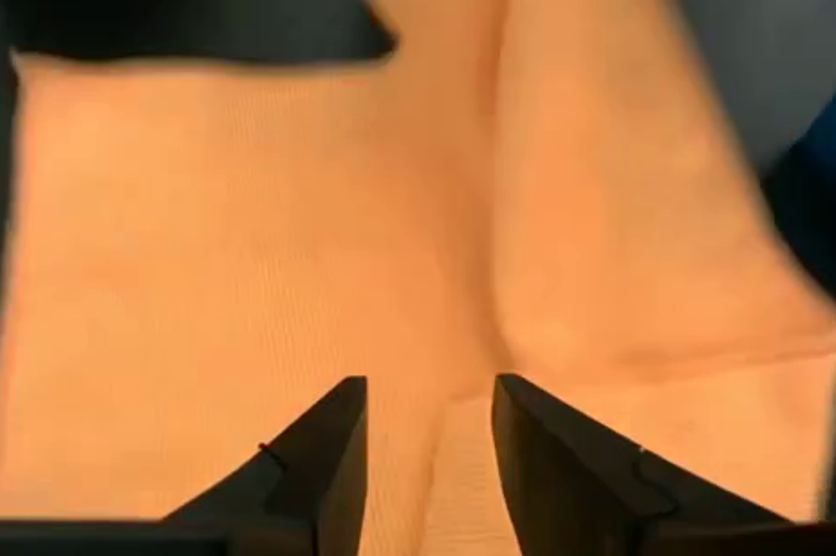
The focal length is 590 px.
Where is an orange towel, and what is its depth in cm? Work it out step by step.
Position in the image: (445, 215)
Edges: (4, 296), (822, 296)
Span in the image = 822 - 4 = 818 px
True span: about 29.0 cm
Depth = focal length * true span / span in the image = 590 * 29.0 / 818 = 20.9 cm
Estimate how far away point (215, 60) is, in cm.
25.1
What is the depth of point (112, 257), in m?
0.194
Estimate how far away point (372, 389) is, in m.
0.179
